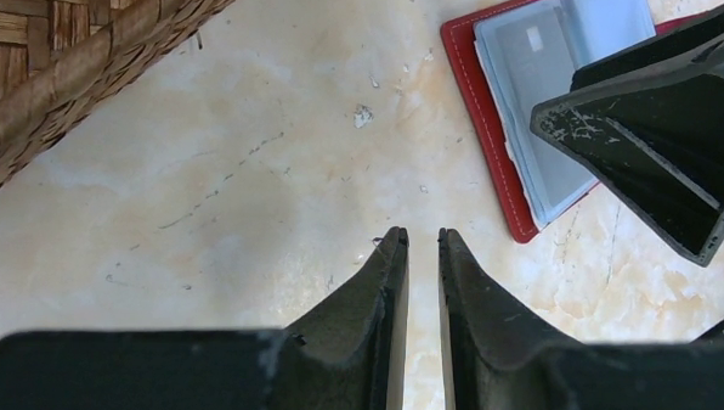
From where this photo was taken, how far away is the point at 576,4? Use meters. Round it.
0.25 meters
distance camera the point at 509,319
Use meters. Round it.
0.08 meters
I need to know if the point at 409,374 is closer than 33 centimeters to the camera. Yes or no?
yes
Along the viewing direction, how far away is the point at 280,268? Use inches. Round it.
7 inches
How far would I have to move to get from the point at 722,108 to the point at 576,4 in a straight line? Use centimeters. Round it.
13 centimeters
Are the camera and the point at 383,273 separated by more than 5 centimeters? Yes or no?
yes
